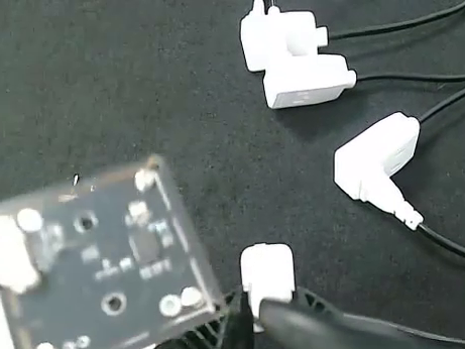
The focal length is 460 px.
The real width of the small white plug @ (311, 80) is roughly 2.9 centimetres.
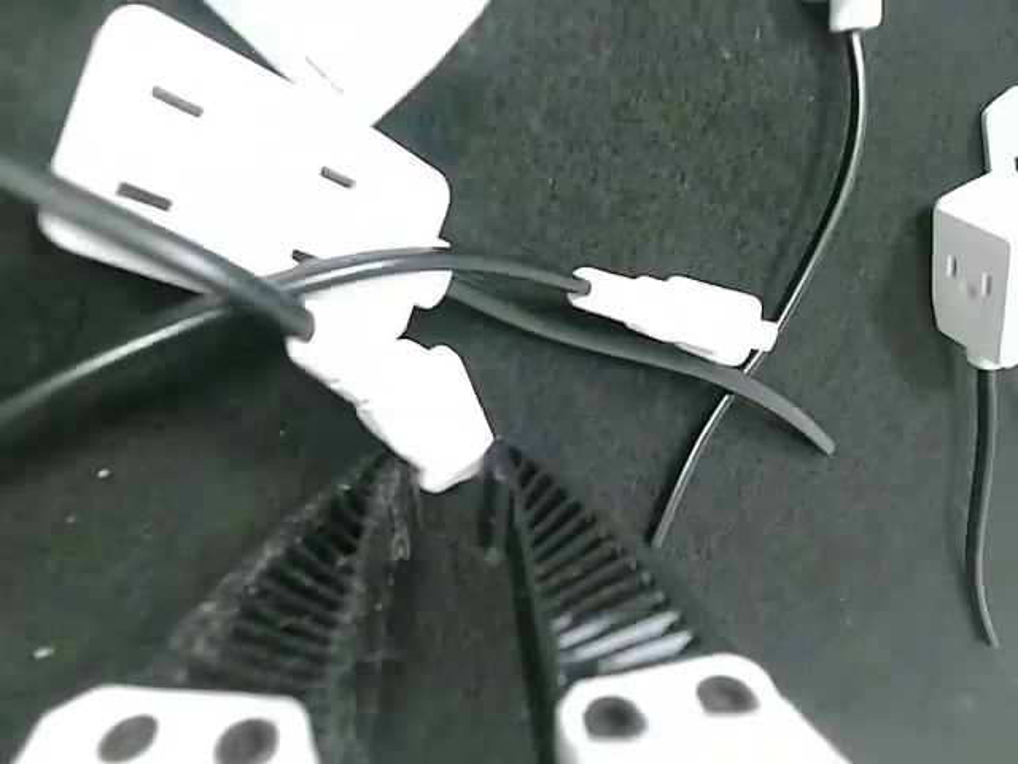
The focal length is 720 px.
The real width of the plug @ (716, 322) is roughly 1.3 centimetres.
